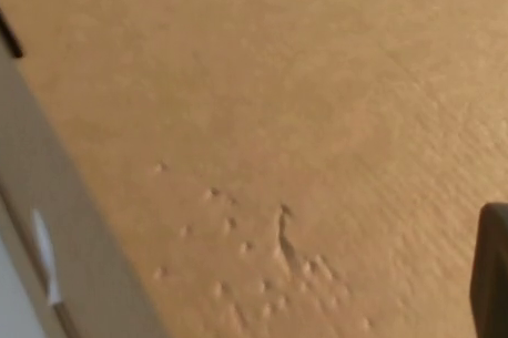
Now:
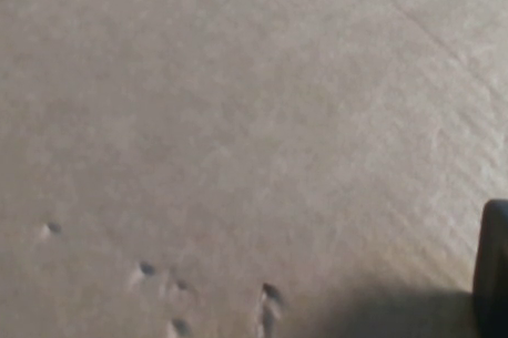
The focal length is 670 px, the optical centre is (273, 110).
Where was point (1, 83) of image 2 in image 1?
[133, 87]
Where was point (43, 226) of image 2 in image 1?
[158, 165]
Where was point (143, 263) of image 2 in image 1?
[212, 188]
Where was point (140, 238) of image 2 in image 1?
[211, 175]
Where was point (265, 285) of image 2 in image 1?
[282, 205]
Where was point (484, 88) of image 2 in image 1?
[434, 103]
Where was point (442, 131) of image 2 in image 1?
[401, 127]
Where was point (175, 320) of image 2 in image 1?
[229, 218]
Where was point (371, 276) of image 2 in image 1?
[346, 205]
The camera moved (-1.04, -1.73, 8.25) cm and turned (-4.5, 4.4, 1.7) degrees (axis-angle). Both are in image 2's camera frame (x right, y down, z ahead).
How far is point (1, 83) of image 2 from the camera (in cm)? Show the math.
Same point in image 1: (133, 87)
Lens distortion: small
Corrected for the turn = (133, 87) rotated by (4.5, -4.4, -1.7) degrees = (76, 38)
Disparity in x = 76 − 1 = 75 px
Pixels from centre = 76 − 273 = -197 px
Depth = (focal length × move right − pixels from centre × move ahead) ÷ disparity = (670 × (-1.04) − (-197) × 8.25) ÷ 75 = (-696.8 − (-1625.25)) ÷ 75 = 928.45 ÷ 75 = 12.4 cm
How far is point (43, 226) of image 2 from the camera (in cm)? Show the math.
Same point in image 1: (158, 165)
Lens distortion: small
Corrected for the turn = (158, 165) rotated by (4.5, -4.4, -1.7) degrees = (106, 117)
Disparity in y = 117 − 226 = -109 px
Pixels from centre = 117 − 110 = 7 px
Depth = (focal length × move down − pixels from centre × move ahead) ÷ disparity = (670 × (-1.73) − 7 × 8.25) ÷ (-109) = (-1159.1 − 57.75) ÷ (-109) = -1216.85 ÷ (-109) = 11.2 cm
